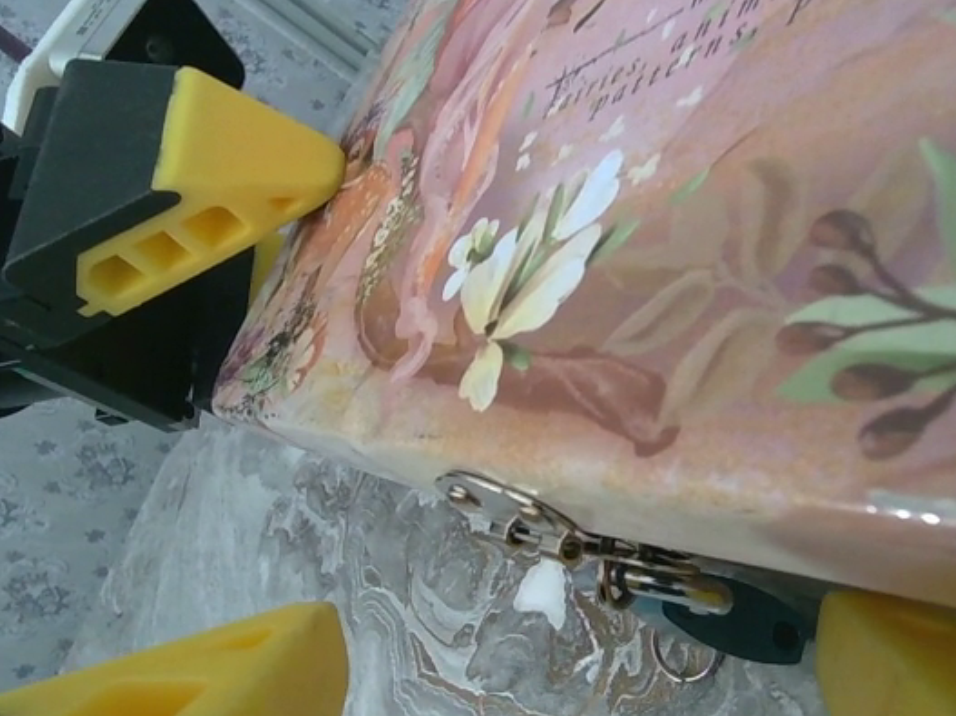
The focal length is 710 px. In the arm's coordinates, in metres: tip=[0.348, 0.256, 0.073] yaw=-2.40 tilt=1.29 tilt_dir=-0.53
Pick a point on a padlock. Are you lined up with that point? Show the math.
Padlock: at (750, 617)
Going straight down, the gripper lands at: (806, 709)
Offset right in the picture ≈ 0.009 m, ignoring height (the point only appears left of the landing spot because of the viewpoint)
Offset up in the picture ≈ 0.007 m
Picture right, in the arm's axes = (cos(yaw), sin(yaw)) = (cos(-2.40), sin(-2.40)) = (-0.737, -0.675)
Picture up, in the arm's axes = (-sin(yaw), cos(yaw)) = (0.675, -0.737)
Move = offset right · picture right + offset up · picture up = 0.009 · (-0.737, -0.675) + 0.007 · (0.675, -0.737) = (-0.002, -0.011) m
Target = tip + move = (0.348, 0.256) + (-0.002, -0.011) = (0.346, 0.245) m
Length of the move = √((-0.002)² + (-0.011)²) = 0.011 m
Lined up (within 0.02 m)? 0.011 < 0.02, so yes
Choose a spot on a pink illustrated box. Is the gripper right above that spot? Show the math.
Pink illustrated box: at (751, 236)
Going straight down, the gripper lands at: (806, 709)
Offset right in the picture ≈ 0.050 m, ignoring height (the point only appears left of the landing spot because of the viewpoint)
Offset up in the picture ≈ 0.011 m
Picture right, in the arm's axes = (cos(yaw), sin(yaw)) = (cos(-2.40), sin(-2.40)) = (-0.737, -0.675)
Picture up, in the arm's axes = (-sin(yaw), cos(yaw)) = (0.675, -0.737)
Move = offset right · picture right + offset up · picture up = 0.050 · (-0.737, -0.675) + 0.011 · (0.675, -0.737) = (-0.029, -0.042) m
Target = tip + move = (0.348, 0.256) + (-0.029, -0.042) = (0.319, 0.214) m
Length of the move = √((-0.029)² + (-0.042)²) = 0.051 m
Lined up (within 0.02 m)? 0.051 ≥ 0.02, so no
